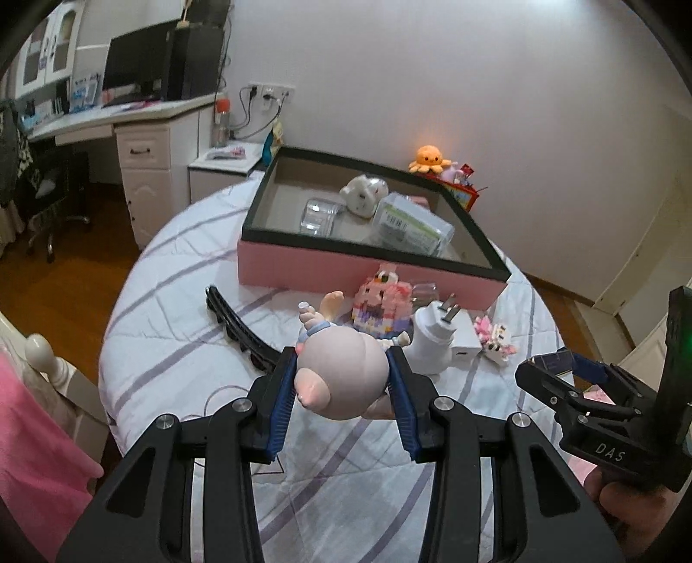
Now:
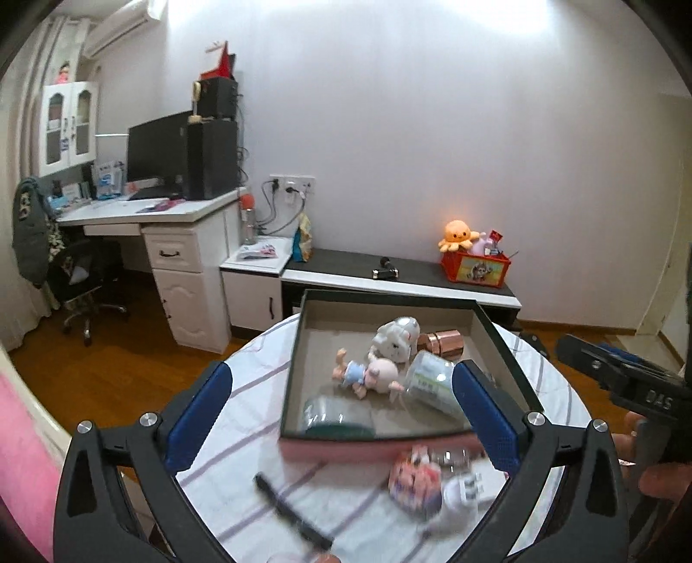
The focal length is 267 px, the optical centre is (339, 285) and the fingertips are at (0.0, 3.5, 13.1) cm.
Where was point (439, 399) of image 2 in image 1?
[407, 239]
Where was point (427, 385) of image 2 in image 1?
[396, 221]
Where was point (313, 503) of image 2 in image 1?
[268, 326]
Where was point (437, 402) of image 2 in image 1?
[404, 245]
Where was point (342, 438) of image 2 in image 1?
[309, 240]
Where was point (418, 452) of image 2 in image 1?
[386, 269]
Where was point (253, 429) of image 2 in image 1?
[213, 254]
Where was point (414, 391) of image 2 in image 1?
[383, 229]
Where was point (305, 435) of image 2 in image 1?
[270, 231]
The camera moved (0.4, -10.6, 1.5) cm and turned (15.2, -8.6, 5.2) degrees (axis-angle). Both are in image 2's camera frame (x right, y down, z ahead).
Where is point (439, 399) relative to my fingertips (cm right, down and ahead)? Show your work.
Same point in image 1: (407, 239)
Lens distortion: too large to triangulate
Depth by eye ≈ 25.9 cm
Right of the camera ≈ 11.0 cm
Down from the camera ≈ 12.5 cm
From the fingertips = (right, down, depth) − fingertips = (11.0, 12.5, 25.9) − (0.0, 3.5, 13.1) = (11.0, 9.0, 12.8) cm
Between the fingers? no
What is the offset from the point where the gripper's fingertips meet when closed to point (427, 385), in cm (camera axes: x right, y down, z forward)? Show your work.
Same point in image 1: (396, 221)
Lens distortion: too large to triangulate
Depth by eye ≈ 26.3 cm
Right of the camera ≈ 9.5 cm
Down from the camera ≈ 10.9 cm
From the fingertips = (right, down, depth) − fingertips = (9.5, 10.9, 26.3) − (0.0, 3.5, 13.1) = (9.5, 7.4, 13.2) cm
Between the fingers? no
